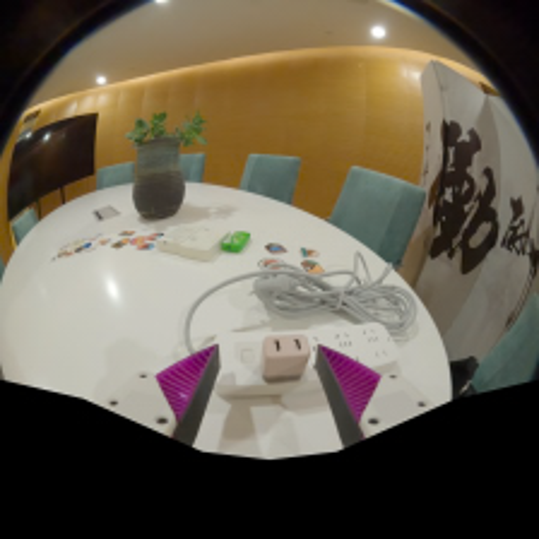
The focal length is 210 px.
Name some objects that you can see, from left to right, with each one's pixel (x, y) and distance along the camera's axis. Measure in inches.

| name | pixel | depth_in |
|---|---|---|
| teal chair | [121, 174] | 61.8 |
| dark ceramic vase | [160, 184] | 22.3 |
| green plant | [191, 131] | 21.5 |
| teal chair | [191, 164] | 63.1 |
| white power strip | [203, 244] | 17.5 |
| green packet | [234, 241] | 18.8 |
| teal chair | [270, 176] | 54.7 |
| gray coiled cable | [285, 289] | 10.6 |
| pink charger | [285, 357] | 6.6 |
| colorful sticker | [311, 265] | 17.9 |
| white power strip | [371, 345] | 9.1 |
| teal chair | [378, 210] | 34.1 |

